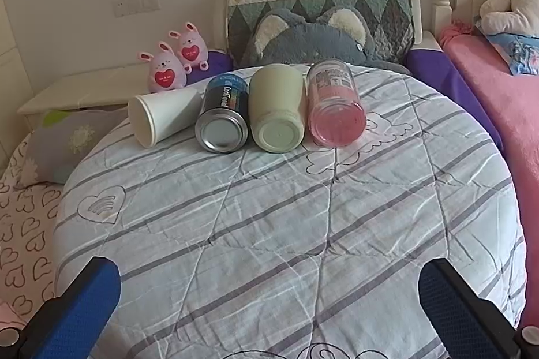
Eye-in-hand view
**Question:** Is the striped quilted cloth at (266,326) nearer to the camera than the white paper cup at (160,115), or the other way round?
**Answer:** the striped quilted cloth

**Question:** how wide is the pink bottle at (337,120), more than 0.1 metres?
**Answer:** no

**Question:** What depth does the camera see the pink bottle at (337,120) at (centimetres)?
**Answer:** 40.5 centimetres

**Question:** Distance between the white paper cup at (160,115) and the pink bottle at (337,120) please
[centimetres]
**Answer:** 22.3 centimetres

